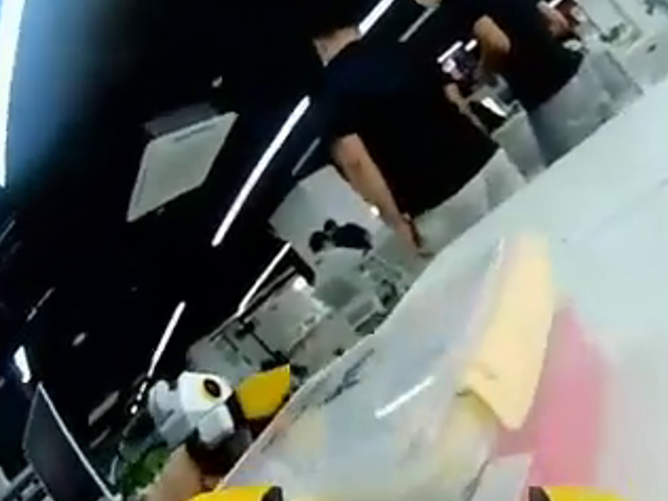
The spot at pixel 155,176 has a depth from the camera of 316.8 centimetres.
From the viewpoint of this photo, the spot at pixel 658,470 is 12.3 centimetres away.
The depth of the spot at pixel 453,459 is 11.5 centimetres.
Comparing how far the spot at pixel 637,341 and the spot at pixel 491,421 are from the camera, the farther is the spot at pixel 637,341.
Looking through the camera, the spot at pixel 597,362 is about 21.6 centimetres away.
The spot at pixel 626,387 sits 18.0 centimetres from the camera.
